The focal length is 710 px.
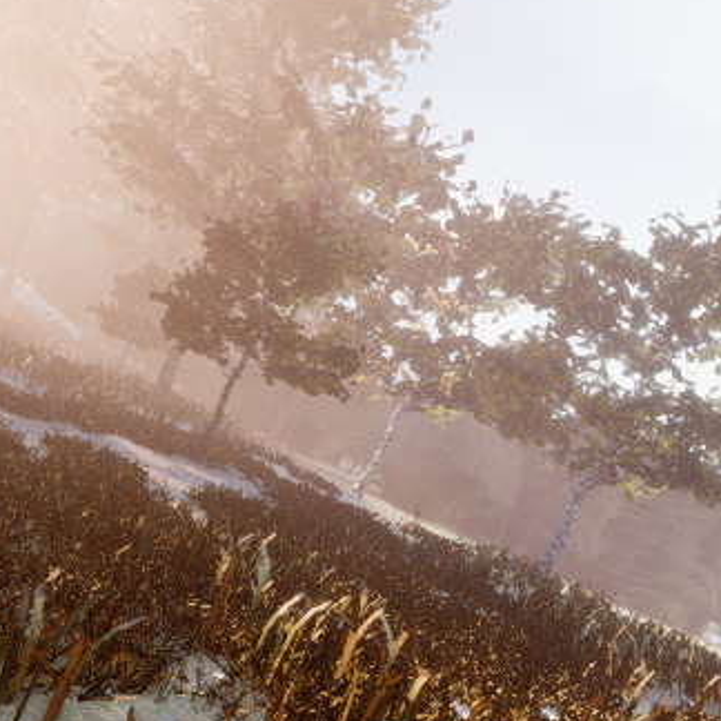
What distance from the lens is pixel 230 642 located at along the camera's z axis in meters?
7.59

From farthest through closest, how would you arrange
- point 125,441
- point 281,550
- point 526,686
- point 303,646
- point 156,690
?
point 125,441, point 281,550, point 526,686, point 303,646, point 156,690

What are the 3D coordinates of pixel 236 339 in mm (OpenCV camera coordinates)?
(-3900, -604, 21458)

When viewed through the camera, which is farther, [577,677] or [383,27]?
[383,27]

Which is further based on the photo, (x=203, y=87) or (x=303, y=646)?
(x=203, y=87)

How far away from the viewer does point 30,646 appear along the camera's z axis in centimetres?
483

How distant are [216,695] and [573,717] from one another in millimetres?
7224

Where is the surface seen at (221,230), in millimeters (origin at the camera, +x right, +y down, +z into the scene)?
(-4469, -3992, 21998)

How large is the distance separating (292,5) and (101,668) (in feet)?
119

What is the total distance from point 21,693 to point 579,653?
13.9 metres

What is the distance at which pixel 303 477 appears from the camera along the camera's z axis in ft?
101

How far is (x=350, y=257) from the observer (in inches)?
928

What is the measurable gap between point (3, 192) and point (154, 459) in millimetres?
56704

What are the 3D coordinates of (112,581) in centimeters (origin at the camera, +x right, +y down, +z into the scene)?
(-293, 261, 780)

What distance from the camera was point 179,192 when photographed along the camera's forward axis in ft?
115

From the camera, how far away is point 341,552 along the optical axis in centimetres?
1604

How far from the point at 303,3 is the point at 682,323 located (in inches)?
883

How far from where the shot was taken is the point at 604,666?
51.5 feet

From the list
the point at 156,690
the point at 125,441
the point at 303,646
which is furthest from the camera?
the point at 125,441

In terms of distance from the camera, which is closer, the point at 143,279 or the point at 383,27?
the point at 383,27

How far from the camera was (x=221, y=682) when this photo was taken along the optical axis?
21.0ft

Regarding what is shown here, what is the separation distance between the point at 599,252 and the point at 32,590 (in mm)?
32890

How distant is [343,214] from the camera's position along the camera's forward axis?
39336mm
